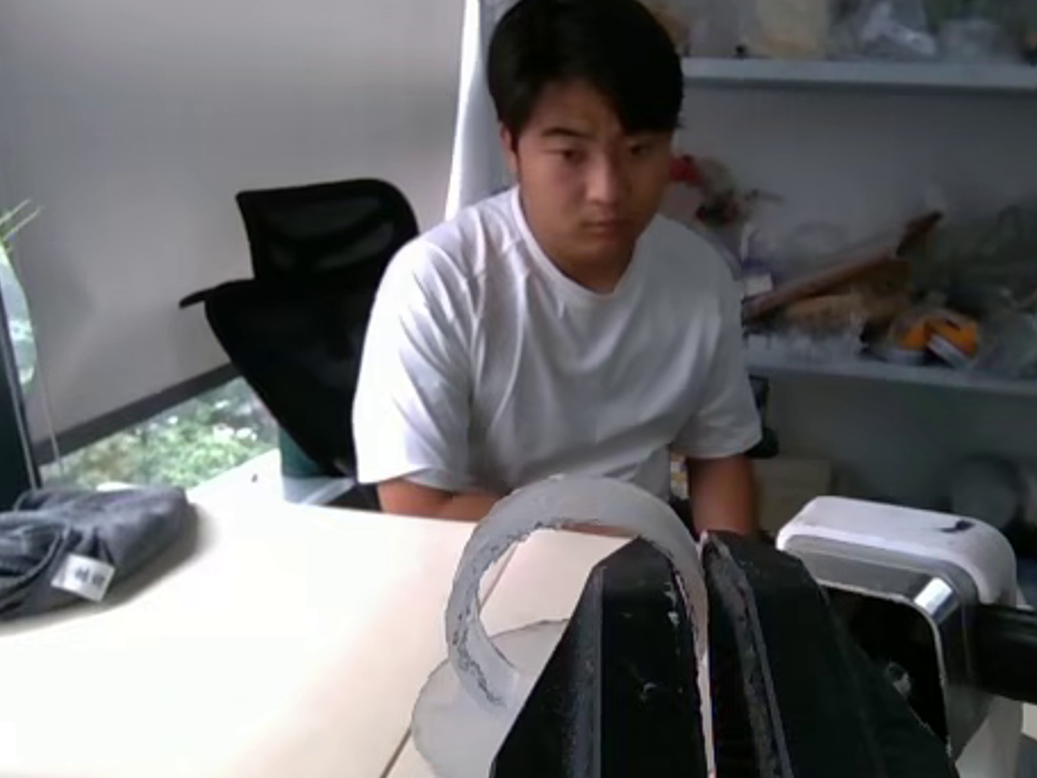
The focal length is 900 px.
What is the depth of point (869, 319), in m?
1.531
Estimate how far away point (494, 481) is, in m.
1.036
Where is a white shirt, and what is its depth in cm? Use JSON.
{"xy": [510, 376], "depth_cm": 97.8}
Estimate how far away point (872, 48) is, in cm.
140.7
